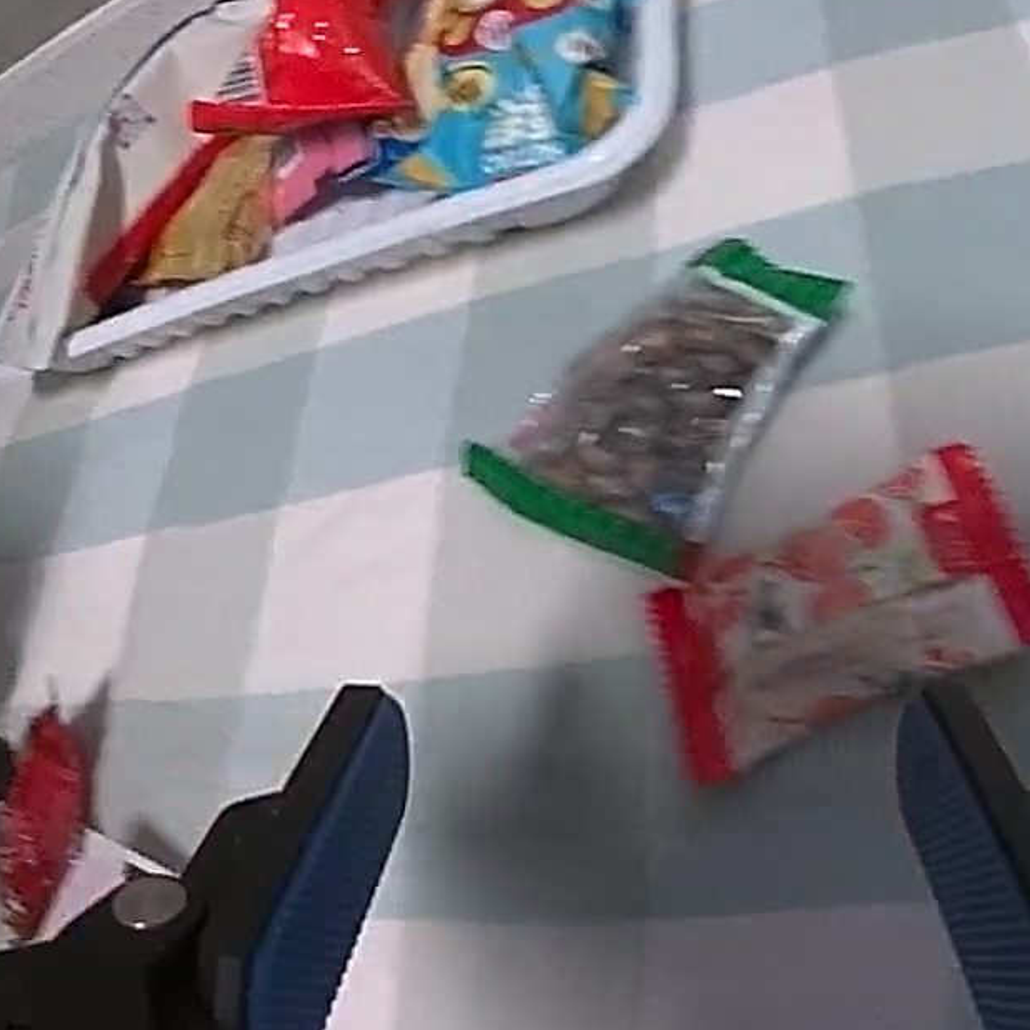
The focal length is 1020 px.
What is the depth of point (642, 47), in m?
0.25
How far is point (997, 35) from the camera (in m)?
0.25
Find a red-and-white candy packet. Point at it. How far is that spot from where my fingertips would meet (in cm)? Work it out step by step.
Where the fingertips would meet: at (657, 720), depth ≈ 12.9 cm
Red-and-white candy packet: at (845, 602), depth ≈ 17.2 cm
Ahead = object depth - fingertip depth = 17.2 - 12.9 = 4.3 cm
Right of the fingertips ≈ 3.3 cm
Down from the fingertips ≈ -0.8 cm
Distance = √(ahead² + right² + down²) = √(4.3² + 3.3² + (-0.8)²) = 5.5 cm
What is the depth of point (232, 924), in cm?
7.3
